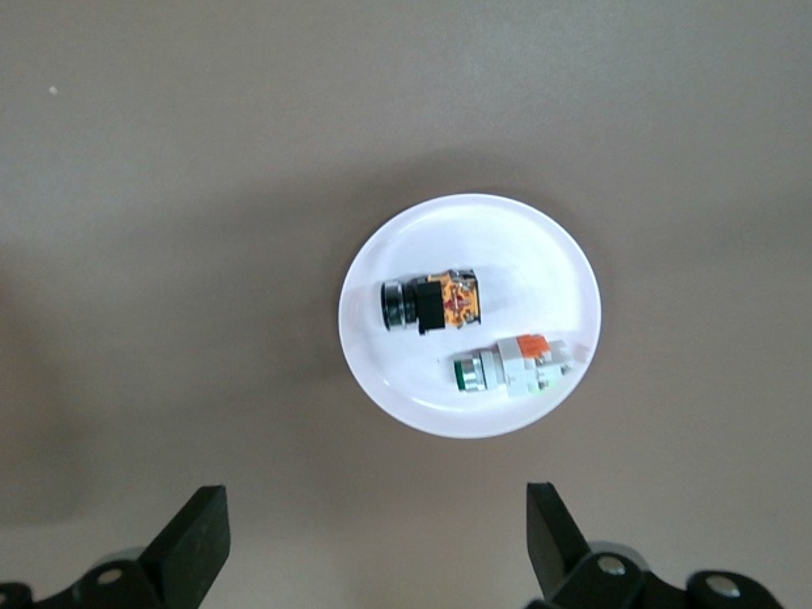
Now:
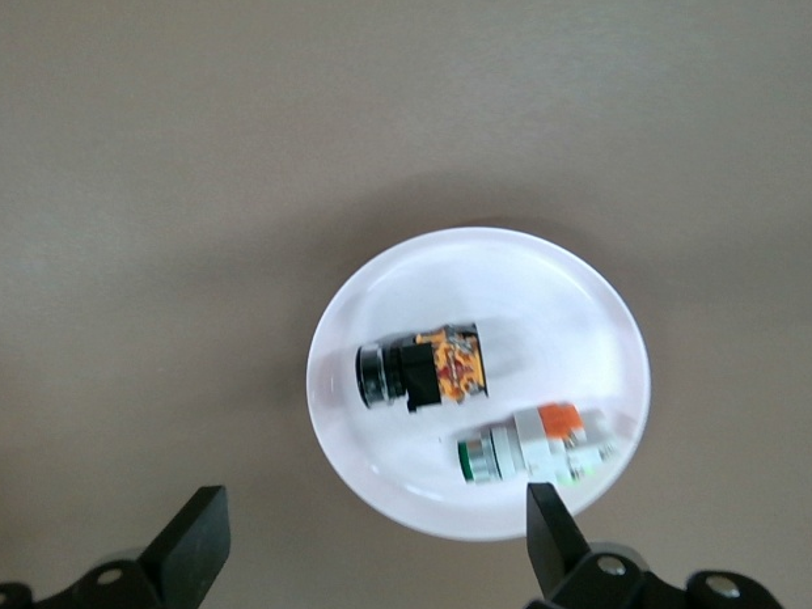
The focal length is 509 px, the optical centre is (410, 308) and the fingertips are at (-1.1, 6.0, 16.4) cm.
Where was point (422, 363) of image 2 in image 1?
[433, 296]
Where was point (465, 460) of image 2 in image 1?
[460, 374]
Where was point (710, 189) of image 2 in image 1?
[658, 176]
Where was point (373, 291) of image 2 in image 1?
[395, 240]
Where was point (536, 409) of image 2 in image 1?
[515, 338]
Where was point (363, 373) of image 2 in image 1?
[387, 303]
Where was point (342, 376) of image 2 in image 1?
[367, 305]
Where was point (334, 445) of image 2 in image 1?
[356, 362]
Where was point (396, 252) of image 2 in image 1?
[415, 210]
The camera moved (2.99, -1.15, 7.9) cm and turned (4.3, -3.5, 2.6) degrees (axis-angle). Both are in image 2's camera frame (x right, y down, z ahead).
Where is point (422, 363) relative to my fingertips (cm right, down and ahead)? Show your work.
Same point in image 1: (433, 296)
Lens distortion: small
Without the rotation = (433, 296) rotated by (-4.3, 3.5, -2.6) degrees = (465, 333)
Shift in x = 465 - 422 = 43 px
Pixels from centre = 465 - 410 = 55 px
Depth = (focal length * move right - pixels from centre * move ahead) / shift = (509 * 2.99 - 55 * 7.9) / 43 = (1521.91 - 434.5) / 43 = 1087.41 / 43 = 25.3 cm
Right of the camera = (x - centre x) * depth / focal length = (422 - 410) * 25.3 / 509 = 0.6 cm
Down from the camera = (y - centre y) * depth / focal length = (363 - 308) * 25.3 / 509 = 2.7 cm
From the fingertips = (right, down, depth) - fingertips = (0.6, 2.7, 25.3) - (-1.1, 6.0, 16.4) = (1.7, -3.3, 8.9) cm
Between the fingers? no
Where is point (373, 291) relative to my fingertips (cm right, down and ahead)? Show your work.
Same point in image 1: (395, 240)
Lens distortion: small
Without the rotation = (395, 240) rotated by (-4.3, 3.5, -2.6) degrees = (424, 279)
Shift in x = 424 - 373 = 51 px
Pixels from centre = 424 - 410 = 14 px
Depth = (focal length * move right - pixels from centre * move ahead) / shift = (509 * 2.99 - 14 * 7.9) / 51 = (1521.91 - 110.6) / 51 = 1411.31 / 51 = 27.7 cm
Right of the camera = (x - centre x) * depth / focal length = (373 - 410) * 27.7 / 509 = -2.0 cm
Down from the camera = (y - centre y) * depth / focal length = (291 - 308) * 27.7 / 509 = -0.9 cm
From the fingertips = (right, down, depth) - fingertips = (-2.0, -0.9, 27.7) - (-1.1, 6.0, 16.4) = (-0.9, -6.9, 11.3) cm
Between the fingers? no
